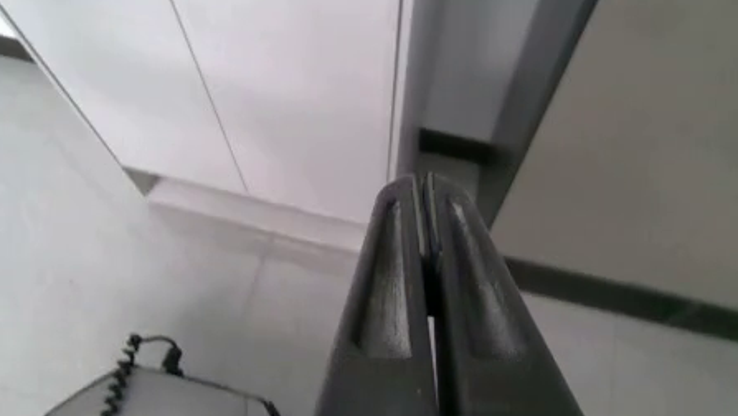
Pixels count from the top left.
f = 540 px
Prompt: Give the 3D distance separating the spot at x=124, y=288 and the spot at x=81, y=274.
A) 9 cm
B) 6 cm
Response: A) 9 cm

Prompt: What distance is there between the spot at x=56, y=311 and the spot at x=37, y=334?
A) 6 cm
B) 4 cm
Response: A) 6 cm

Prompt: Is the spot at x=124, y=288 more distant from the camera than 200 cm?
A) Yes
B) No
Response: B) No

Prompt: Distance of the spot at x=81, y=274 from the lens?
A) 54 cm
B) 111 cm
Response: B) 111 cm

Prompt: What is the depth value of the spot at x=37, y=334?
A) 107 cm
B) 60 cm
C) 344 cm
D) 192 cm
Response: A) 107 cm

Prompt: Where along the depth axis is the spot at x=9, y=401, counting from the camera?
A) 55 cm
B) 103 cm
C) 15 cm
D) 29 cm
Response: B) 103 cm

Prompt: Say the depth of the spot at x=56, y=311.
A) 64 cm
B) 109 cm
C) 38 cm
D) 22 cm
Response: B) 109 cm

